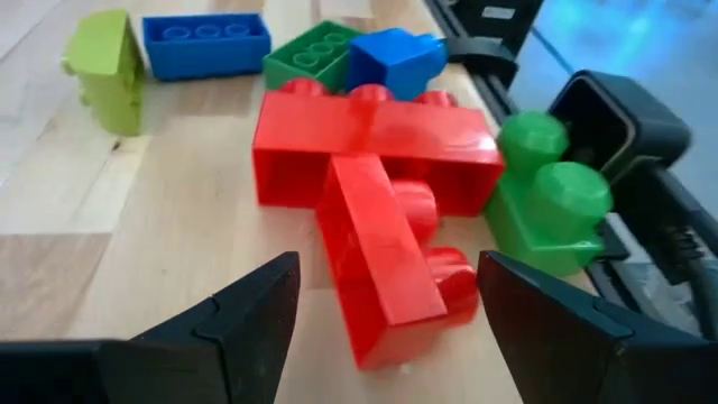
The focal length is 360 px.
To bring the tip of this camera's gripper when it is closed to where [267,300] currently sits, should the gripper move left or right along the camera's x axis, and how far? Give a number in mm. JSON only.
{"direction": "left", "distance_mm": 30}

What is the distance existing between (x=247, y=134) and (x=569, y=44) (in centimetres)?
289.4

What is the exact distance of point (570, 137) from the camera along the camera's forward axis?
0.156 m

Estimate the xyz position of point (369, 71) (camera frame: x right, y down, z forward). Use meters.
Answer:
(0.004, -0.071, 0.191)

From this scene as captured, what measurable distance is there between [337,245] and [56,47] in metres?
0.216

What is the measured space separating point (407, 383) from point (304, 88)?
4.86 inches

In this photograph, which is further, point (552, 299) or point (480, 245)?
point (480, 245)

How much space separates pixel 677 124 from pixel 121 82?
0.221m

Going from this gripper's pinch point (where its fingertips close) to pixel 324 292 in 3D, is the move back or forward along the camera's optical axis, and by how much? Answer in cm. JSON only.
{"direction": "forward", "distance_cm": 2.0}

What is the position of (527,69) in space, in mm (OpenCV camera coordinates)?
(1001, -821, 2172)

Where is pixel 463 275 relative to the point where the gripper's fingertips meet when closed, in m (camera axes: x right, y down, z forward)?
(0.021, 0.002, 0.001)

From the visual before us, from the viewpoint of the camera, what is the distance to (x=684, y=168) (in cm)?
165.2

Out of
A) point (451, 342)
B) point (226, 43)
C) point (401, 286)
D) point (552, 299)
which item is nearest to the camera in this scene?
point (552, 299)

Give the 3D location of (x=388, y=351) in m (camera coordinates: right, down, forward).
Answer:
(0.008, 0.042, 0.103)

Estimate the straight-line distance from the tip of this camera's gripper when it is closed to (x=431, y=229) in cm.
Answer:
2.3

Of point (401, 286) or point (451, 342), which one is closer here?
point (401, 286)

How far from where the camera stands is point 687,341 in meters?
0.057

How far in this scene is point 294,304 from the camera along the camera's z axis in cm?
9.7

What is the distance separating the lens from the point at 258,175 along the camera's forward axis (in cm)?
14.0

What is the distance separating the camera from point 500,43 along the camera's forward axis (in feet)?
1.784

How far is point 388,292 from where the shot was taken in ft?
0.310

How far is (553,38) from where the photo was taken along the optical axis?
247.6 cm

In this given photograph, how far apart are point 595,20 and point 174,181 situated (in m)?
3.577

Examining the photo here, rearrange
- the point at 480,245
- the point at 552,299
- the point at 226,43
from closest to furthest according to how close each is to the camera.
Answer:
the point at 552,299, the point at 480,245, the point at 226,43

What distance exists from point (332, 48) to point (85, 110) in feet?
0.423

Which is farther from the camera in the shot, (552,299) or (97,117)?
(97,117)

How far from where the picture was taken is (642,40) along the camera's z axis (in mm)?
2655
